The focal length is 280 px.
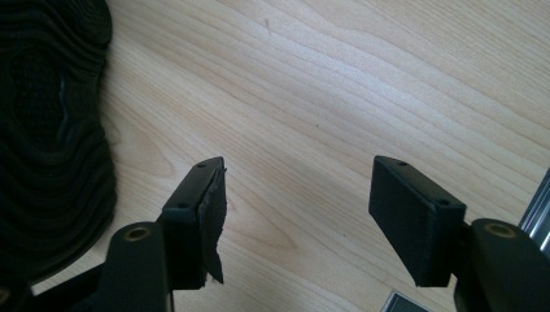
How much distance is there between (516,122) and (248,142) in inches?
6.08

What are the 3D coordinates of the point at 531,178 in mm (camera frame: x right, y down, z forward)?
(145, 13, 159)

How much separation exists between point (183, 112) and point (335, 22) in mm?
103

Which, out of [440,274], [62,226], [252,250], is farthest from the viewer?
[252,250]

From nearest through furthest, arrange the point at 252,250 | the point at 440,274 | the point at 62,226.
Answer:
the point at 440,274
the point at 62,226
the point at 252,250

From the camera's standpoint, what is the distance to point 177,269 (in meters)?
0.07

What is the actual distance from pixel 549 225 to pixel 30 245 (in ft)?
0.83

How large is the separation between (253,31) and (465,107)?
0.426 feet

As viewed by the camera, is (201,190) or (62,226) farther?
(62,226)

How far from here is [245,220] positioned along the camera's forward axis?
0.520ft

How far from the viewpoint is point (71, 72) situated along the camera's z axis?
0.431ft

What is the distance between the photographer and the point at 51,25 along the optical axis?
0.12m

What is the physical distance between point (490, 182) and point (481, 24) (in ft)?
0.30

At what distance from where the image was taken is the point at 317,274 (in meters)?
0.16

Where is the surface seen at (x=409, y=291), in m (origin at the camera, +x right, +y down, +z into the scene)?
(0.075, 0.075, 0.155)

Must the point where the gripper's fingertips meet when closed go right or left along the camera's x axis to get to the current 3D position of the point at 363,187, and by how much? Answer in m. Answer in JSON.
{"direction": "right", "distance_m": 0.042}

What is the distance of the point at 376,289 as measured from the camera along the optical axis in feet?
0.51

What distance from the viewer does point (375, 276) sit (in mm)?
156

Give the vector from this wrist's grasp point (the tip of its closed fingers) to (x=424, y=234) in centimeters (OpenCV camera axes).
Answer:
(3.0, 1.4, -4.0)

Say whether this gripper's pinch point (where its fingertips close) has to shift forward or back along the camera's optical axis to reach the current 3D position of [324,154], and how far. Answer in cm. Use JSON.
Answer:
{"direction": "forward", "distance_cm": 4.8}

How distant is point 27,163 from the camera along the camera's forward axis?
11.0 centimetres

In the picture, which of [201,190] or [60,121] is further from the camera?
[60,121]

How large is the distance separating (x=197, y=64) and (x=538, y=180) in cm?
20.6

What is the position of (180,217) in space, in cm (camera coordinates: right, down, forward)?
(-2.3, 1.5, 6.8)

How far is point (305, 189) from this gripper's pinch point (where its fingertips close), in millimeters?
49

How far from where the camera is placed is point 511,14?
0.539 ft

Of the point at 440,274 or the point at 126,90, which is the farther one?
the point at 126,90
